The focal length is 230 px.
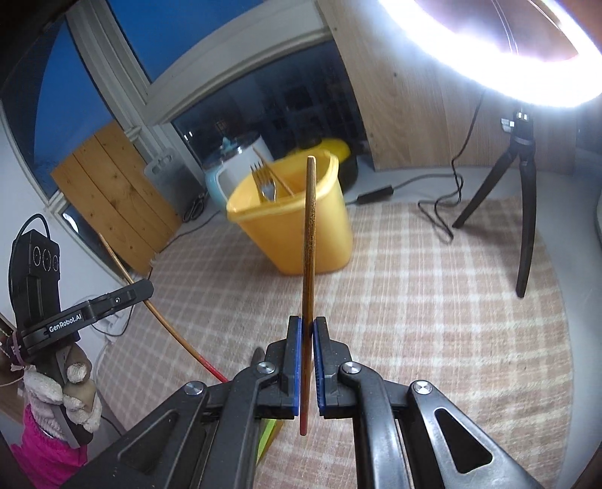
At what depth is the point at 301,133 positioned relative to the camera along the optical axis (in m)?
0.58

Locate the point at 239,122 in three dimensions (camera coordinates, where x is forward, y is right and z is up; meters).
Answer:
(0.582, -0.190, 0.414)

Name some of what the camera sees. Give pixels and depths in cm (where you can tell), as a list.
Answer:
- fork (263,184): 33.0 cm
- yellow tub (297,222): 25.7 cm
- tripod (527,211)

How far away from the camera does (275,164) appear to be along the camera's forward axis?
0.32m

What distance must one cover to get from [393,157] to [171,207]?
26.58 inches

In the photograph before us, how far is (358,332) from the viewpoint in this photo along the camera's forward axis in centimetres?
26.3

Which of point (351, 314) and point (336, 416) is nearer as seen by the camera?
point (336, 416)

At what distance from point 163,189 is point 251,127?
347 millimetres

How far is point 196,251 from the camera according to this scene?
0.53m

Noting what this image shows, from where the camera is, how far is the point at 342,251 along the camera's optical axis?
1.026ft

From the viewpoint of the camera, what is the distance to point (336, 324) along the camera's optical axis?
28.2 centimetres

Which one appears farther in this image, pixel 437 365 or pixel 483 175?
pixel 483 175

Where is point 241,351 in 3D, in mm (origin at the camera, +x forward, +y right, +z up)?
(305, -88, -128)

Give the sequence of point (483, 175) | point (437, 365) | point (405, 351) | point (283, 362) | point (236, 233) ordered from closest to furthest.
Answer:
point (283, 362), point (437, 365), point (405, 351), point (483, 175), point (236, 233)

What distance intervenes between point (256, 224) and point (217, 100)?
540 mm

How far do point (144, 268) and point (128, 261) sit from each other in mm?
57

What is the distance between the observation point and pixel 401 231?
33.4 centimetres

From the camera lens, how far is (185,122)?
60.4cm
